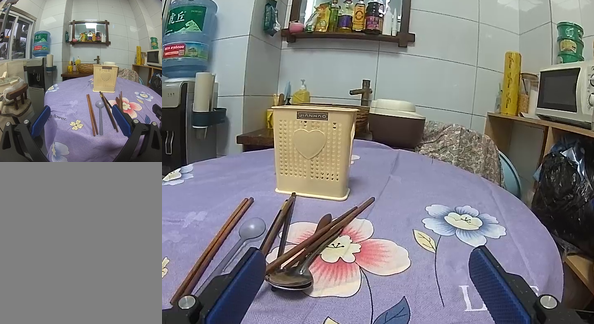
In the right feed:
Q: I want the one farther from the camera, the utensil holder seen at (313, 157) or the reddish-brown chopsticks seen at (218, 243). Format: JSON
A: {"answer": "utensil holder"}
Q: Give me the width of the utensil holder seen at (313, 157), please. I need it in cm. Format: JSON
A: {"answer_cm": 13.6}
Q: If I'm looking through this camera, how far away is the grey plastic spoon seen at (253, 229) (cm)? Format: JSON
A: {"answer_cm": 29.4}
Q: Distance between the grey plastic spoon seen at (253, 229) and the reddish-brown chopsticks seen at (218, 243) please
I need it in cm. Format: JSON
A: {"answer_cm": 5.1}
